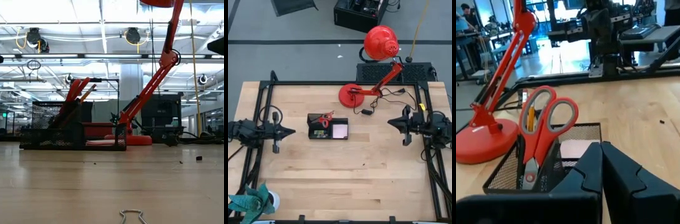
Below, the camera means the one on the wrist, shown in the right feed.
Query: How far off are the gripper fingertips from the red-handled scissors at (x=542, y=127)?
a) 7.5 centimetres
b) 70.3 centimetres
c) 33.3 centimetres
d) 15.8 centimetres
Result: d
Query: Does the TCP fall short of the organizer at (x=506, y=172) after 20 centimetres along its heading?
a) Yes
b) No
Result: b
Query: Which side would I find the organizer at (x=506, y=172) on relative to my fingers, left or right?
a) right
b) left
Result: b
